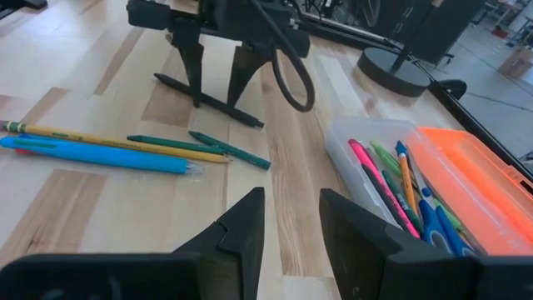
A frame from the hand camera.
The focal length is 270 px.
- please estimate depth for the green pencil near x=141, y=138
Measure in m. Just the number.
= 0.246
- Give me the depth of the green pen near x=211, y=142. Measure in m. Just the number.
= 0.272
- How far does the hand need to go straight ahead to be even with the blue pen near x=69, y=150? Measure in m. Just the number.
= 0.100
